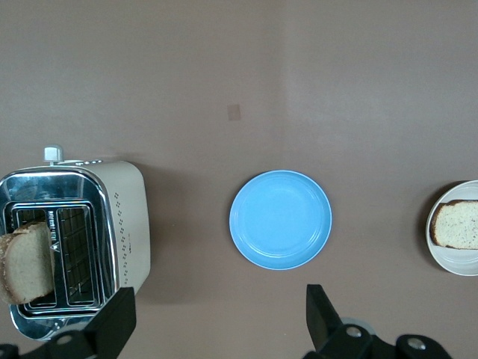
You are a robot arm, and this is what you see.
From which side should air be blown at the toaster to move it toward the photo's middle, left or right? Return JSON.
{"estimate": "left"}
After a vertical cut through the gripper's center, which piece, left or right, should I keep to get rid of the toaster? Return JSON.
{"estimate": "right"}
